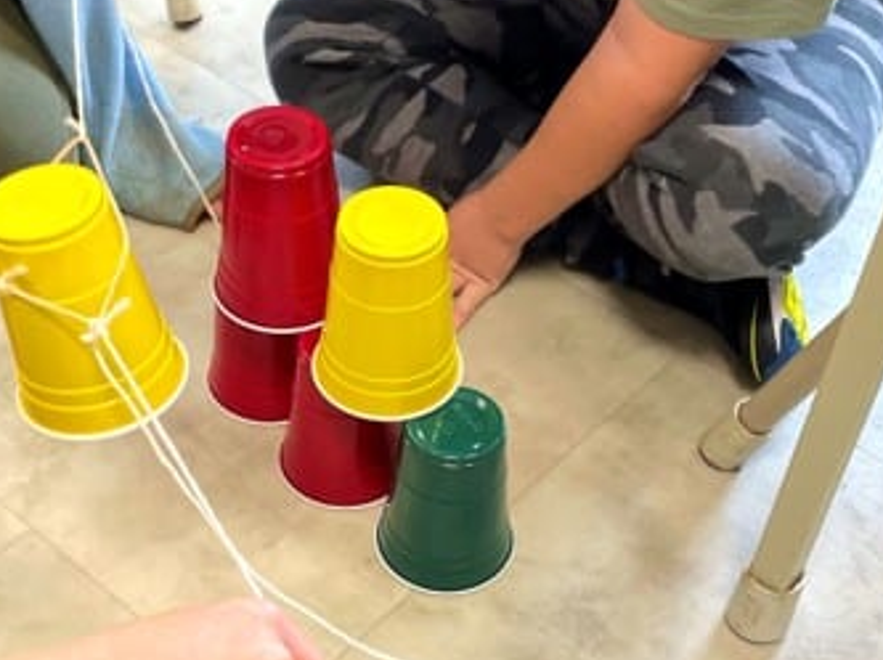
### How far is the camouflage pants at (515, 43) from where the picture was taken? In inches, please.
55.1

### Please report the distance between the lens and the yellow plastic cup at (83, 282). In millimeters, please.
1029

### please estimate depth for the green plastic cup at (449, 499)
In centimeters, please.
117.6

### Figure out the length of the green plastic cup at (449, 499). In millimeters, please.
112

